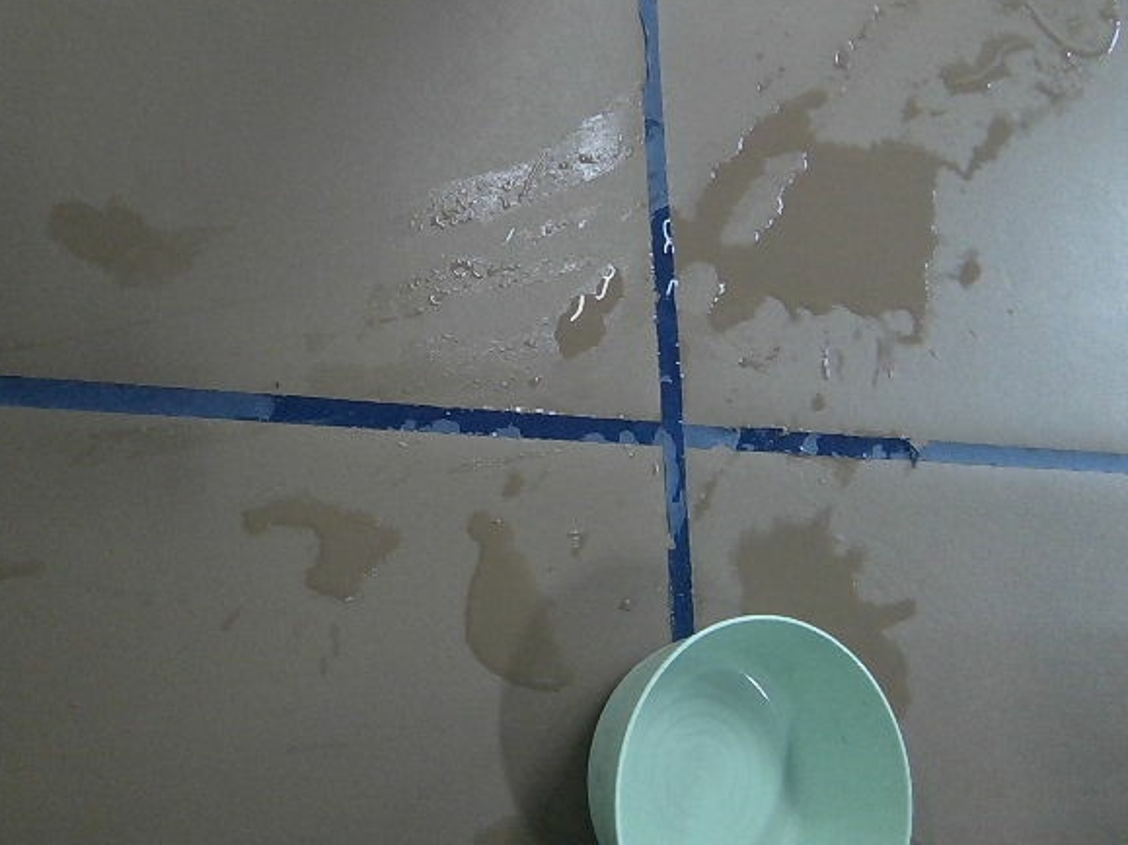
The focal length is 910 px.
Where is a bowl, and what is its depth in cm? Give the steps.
Position in the image: (749, 736)
Opposite edges: (597, 730), (899, 730)
Apparent size = 899 - 597 = 302 px
Real size ≈ 11.2 cm
Distance = focal length × real size / apparent size = 910 × 11.2 / 302 = 33.7 cm
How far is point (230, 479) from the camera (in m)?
0.31
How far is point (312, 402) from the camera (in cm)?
32.3
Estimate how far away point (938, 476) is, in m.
0.42
